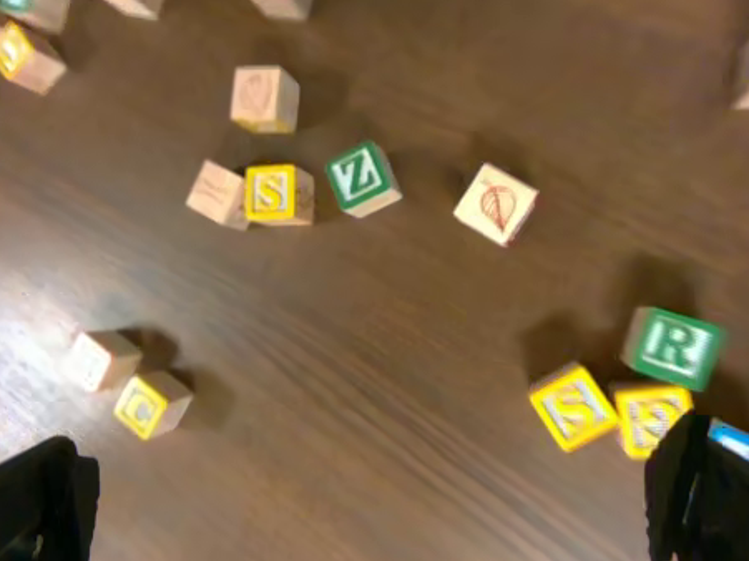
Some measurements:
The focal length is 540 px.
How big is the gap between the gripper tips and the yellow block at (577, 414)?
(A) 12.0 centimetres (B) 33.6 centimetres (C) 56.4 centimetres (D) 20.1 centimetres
(D)
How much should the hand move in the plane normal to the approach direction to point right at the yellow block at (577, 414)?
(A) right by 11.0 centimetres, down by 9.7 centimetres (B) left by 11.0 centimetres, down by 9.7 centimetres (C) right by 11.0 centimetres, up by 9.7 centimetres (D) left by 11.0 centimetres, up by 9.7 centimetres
(A)
